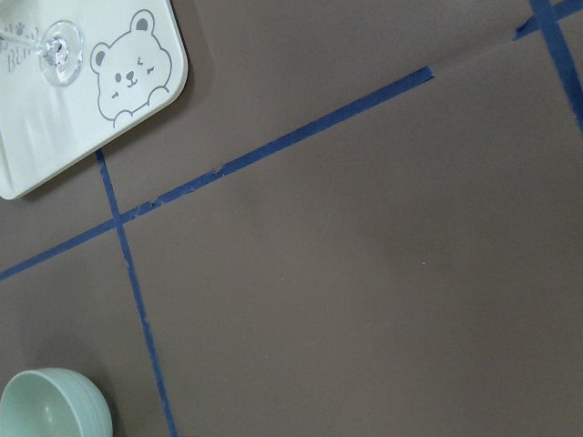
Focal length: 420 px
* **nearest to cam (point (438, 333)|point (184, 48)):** point (438, 333)
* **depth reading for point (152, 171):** 405 mm
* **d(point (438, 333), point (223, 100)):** 254 mm
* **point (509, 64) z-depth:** 268 mm
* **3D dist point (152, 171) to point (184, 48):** 118 mm
